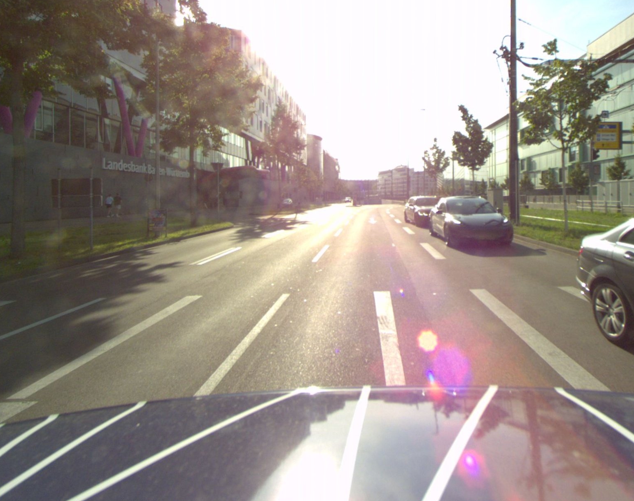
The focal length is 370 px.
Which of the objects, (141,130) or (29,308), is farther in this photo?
(141,130)

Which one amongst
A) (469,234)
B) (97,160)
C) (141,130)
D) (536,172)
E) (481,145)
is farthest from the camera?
(536,172)

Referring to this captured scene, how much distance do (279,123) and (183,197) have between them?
42.6 feet

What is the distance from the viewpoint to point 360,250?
11.4 metres

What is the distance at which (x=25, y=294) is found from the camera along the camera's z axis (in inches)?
322

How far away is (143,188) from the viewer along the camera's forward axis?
114 feet

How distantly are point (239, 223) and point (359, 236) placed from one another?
1164cm

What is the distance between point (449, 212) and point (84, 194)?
11301 mm

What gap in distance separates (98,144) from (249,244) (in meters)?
23.8

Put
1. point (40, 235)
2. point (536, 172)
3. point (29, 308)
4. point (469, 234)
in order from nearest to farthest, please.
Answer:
1. point (29, 308)
2. point (469, 234)
3. point (40, 235)
4. point (536, 172)

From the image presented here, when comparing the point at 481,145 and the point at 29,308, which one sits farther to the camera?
the point at 481,145

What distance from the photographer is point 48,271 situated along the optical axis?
9.95 m

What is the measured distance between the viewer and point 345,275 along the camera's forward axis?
8100mm

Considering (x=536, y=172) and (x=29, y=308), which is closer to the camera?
(x=29, y=308)

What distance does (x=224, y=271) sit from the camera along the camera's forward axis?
939cm

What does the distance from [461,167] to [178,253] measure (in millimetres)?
15217

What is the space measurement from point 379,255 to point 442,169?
79.4ft

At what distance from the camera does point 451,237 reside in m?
10.2

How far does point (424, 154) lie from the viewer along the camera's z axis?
1251 inches

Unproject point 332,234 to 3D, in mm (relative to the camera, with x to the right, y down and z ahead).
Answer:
(826, -762, 16575)

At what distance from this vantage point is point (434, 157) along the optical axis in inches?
1233

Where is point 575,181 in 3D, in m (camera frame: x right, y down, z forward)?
(40.16, -10.36, 52.12)

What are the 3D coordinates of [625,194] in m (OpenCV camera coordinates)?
(19.76, -3.45, 21.15)
